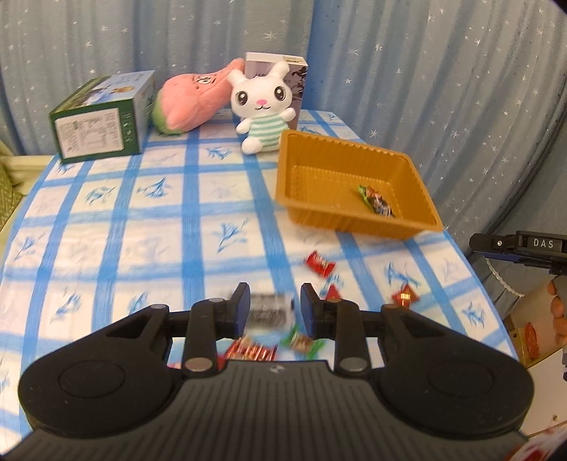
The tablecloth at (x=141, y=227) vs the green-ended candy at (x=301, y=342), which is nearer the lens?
the green-ended candy

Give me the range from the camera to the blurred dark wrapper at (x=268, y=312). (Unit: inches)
approximately 11.2 inches

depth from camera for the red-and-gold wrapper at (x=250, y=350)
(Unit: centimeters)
approximately 25.8 centimeters

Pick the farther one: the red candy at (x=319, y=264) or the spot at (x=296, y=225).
the spot at (x=296, y=225)

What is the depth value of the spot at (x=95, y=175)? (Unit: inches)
approximately 16.9 inches

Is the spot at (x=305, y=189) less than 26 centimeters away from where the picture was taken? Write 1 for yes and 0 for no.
0

